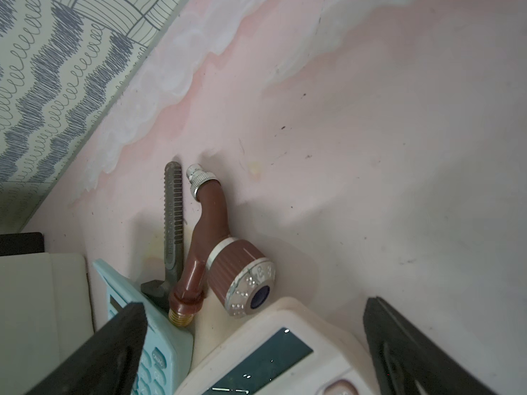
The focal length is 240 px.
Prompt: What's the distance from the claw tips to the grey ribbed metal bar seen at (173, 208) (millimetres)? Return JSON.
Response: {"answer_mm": 146}

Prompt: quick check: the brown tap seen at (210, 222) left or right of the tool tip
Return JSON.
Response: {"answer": "left"}

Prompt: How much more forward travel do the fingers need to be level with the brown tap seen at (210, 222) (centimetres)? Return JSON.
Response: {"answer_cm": 7.4}

